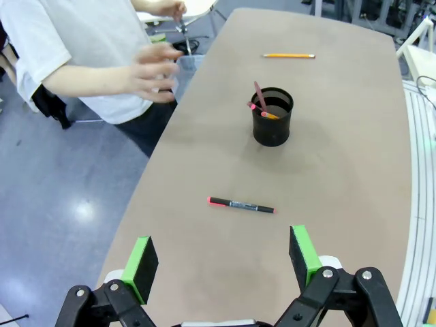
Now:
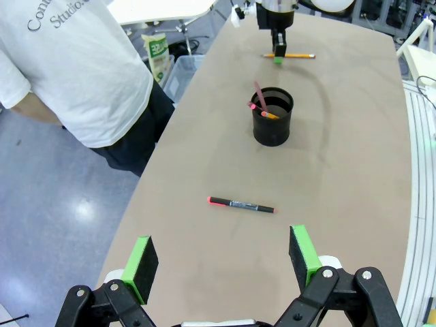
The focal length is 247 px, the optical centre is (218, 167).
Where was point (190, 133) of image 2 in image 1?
[190, 133]
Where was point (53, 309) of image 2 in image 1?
[53, 309]
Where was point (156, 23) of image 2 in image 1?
[156, 23]
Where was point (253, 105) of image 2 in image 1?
[253, 106]
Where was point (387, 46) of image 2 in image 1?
[387, 46]
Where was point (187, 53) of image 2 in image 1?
[186, 53]
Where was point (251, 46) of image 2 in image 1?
[251, 46]
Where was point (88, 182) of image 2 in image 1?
[88, 182]
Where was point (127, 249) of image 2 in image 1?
[126, 249]
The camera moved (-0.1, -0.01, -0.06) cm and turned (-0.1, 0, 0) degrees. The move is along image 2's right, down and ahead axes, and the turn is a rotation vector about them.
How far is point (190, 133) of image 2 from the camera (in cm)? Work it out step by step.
Same point in image 1: (190, 133)
Lens distortion: small
With the camera's turn undone = (190, 133) rotated by (0.1, 0, 0) degrees = (190, 133)
Shift in x = 190 - 190 = 0 px, too small to triangulate
Depth: about 58.2 cm
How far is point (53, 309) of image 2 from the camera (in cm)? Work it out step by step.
Same point in image 1: (53, 309)
Lens distortion: too large to triangulate
Depth: about 134.0 cm
